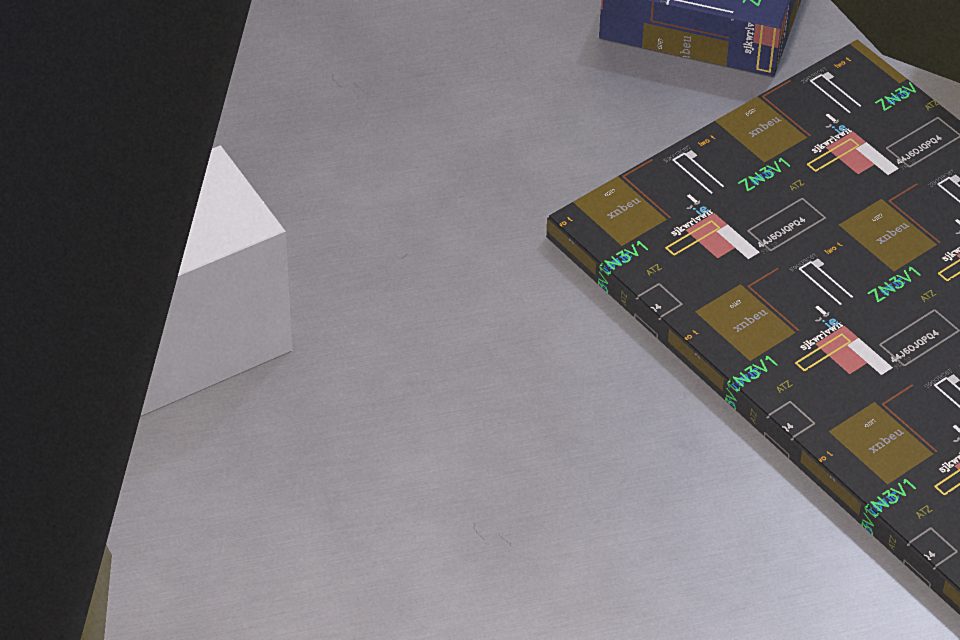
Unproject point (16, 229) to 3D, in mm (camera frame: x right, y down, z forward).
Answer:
(-111, -22, 697)

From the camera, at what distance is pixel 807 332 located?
1.10 meters

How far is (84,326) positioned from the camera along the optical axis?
723 millimetres

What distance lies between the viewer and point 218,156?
108.5 centimetres

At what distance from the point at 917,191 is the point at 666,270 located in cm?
11.1

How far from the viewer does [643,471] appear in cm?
107.4

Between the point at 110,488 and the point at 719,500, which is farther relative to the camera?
the point at 719,500

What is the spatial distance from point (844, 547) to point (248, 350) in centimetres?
23.4

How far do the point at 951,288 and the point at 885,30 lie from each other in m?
0.54

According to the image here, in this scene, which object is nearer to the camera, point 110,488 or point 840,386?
point 110,488

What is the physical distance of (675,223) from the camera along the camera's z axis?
3.744 feet

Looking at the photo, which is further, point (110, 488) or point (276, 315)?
point (276, 315)

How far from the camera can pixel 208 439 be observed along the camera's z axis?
1081 millimetres

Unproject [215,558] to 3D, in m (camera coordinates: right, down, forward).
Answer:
(-0.095, 0.086, 1.045)

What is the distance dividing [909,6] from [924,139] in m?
0.60

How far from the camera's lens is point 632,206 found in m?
1.15

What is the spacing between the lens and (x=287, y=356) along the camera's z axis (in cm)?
110.9

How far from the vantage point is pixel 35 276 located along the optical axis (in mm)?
707

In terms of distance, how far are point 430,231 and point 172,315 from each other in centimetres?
13.6

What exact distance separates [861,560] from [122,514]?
10.55 inches

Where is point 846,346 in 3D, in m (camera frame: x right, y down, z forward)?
(0.139, 0.010, 1.100)
